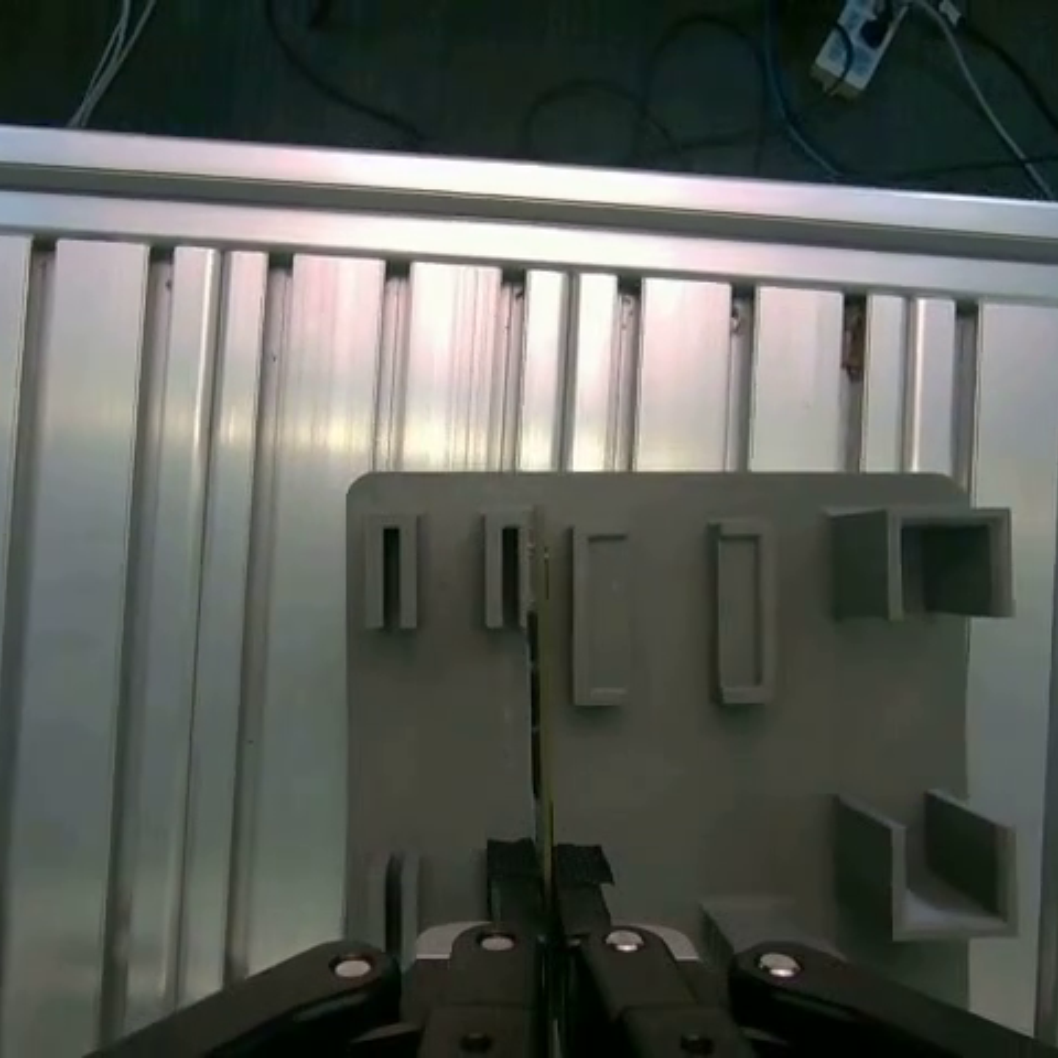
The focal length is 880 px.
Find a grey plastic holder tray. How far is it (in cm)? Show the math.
Pixel: (754, 633)
Opposite edges: (351, 736), (964, 736)
Size in pixels = 964 - 351 = 613 px
True size ≈ 20.5 cm
Depth = focal length × true size / size in pixels = 880 × 20.5 / 613 = 29.4 cm
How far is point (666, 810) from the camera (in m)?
0.287
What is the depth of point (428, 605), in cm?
28.7
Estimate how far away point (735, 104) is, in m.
1.148
